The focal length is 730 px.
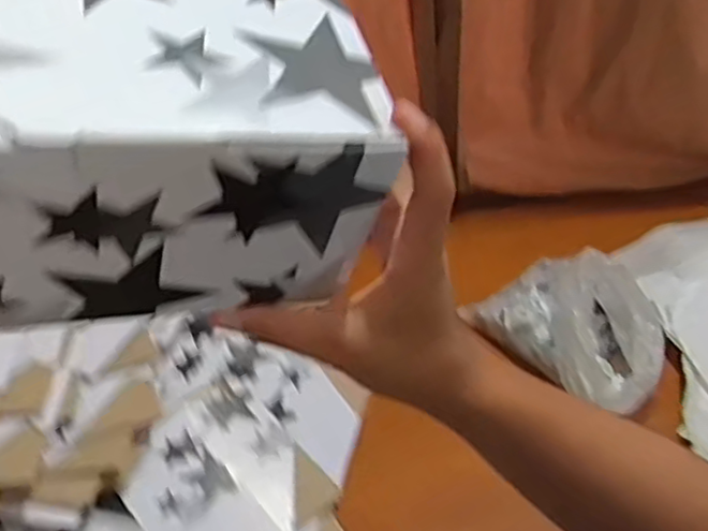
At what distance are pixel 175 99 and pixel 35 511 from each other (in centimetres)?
60.0

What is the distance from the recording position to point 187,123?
237mm

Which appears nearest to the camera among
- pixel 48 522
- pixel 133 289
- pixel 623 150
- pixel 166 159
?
pixel 166 159

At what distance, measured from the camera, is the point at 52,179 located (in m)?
0.23

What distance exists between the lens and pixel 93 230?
255 mm

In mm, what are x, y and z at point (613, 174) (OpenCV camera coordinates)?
(426, -150, 1186)

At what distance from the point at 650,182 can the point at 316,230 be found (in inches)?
40.40

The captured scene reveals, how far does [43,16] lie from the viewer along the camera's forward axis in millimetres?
254

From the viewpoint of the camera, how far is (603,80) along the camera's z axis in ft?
3.51

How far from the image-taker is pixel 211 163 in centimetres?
24.3

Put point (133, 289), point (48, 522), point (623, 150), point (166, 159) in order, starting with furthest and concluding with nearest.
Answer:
point (623, 150) > point (48, 522) > point (133, 289) > point (166, 159)

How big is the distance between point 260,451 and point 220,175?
61.5 cm

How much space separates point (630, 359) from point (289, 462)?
411mm

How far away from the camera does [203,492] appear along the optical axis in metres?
0.77

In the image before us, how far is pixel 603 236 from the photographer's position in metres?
1.22

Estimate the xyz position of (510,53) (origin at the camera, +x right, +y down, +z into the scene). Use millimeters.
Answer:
(229, -312, 1050)

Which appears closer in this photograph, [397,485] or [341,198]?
[341,198]

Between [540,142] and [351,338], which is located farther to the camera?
[540,142]

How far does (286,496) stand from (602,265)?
17.59 inches

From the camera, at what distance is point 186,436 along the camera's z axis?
804mm

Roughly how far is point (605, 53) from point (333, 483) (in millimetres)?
704

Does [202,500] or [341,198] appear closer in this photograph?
[341,198]

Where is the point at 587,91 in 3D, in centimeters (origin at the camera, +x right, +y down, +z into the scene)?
(35.3, -26.3, 108.5)
